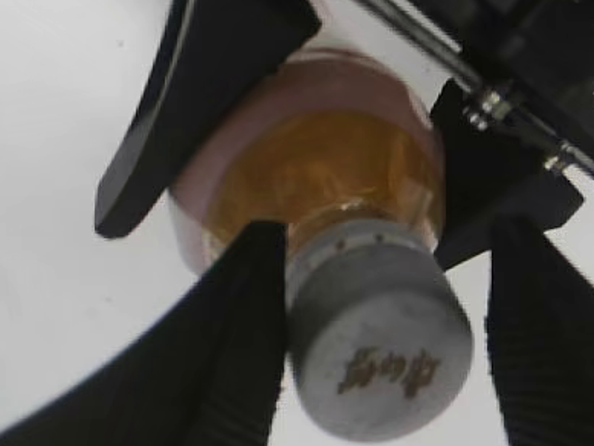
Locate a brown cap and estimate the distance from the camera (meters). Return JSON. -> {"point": null, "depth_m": null}
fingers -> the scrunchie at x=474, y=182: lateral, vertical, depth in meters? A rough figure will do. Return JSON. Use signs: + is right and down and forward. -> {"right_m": null, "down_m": null, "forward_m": null}
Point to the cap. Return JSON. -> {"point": [377, 349]}
